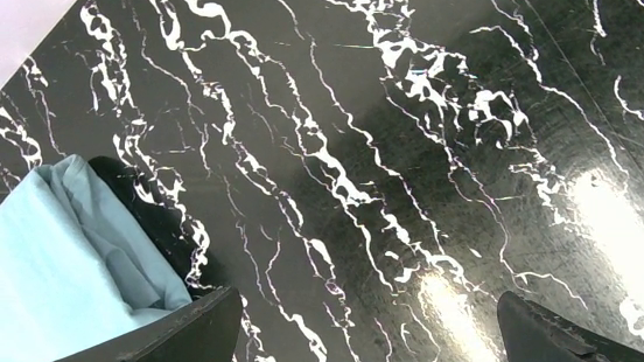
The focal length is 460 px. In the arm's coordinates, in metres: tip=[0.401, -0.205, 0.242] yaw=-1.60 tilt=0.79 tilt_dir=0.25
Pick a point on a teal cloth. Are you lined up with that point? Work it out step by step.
Teal cloth: pixel (84, 277)
Where the gripper would land, going straight down: (449, 235)
Error right in the image ≈ -0.309 m
Error up in the image ≈ -0.042 m
Image right, in the arm's axes = (cos(yaw), sin(yaw)) = (cos(-1.60), sin(-1.60)) = (-0.029, -1.000)
Image up, in the arm's axes = (-sin(yaw), cos(yaw)) = (1.000, -0.029)
Move = error right × image right + error up × image up = -0.309 × (-0.029, -1.000) + (-0.042) × (1.000, -0.029) = (-0.033, 0.310) m
Target = tip + move = (0.401, -0.205) + (-0.033, 0.310) = (0.368, 0.105) m
Length of the move = √((-0.033)² + 0.310²) = 0.312 m
Lined up (within 0.02 m)? 0.312 ≥ 0.02, so no
